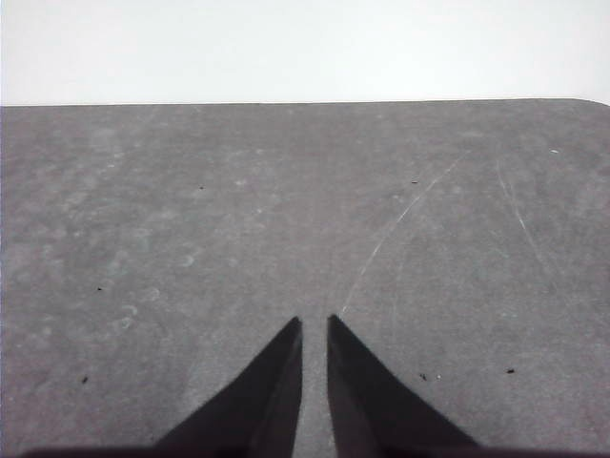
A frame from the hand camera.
<question>What is the Euclidean distance between the spot at (377, 436) and the spot at (152, 88)?
[A] 349 mm
[B] 695 mm</question>
<answer>B</answer>
<question>What is the Euclidean distance between the spot at (538, 368) and the spot at (78, 403)?
[A] 266 mm
[B] 477 mm</question>
<answer>A</answer>
<question>What is the Euclidean distance between the spot at (492, 159) and the spot at (34, 439)?
[A] 2069 mm
[B] 501 mm
[C] 1018 mm</question>
<answer>B</answer>
<question>Of the spot at (34, 439) and the spot at (152, 88), which is a longer way from the camera?
[A] the spot at (152, 88)
[B] the spot at (34, 439)</question>
<answer>A</answer>
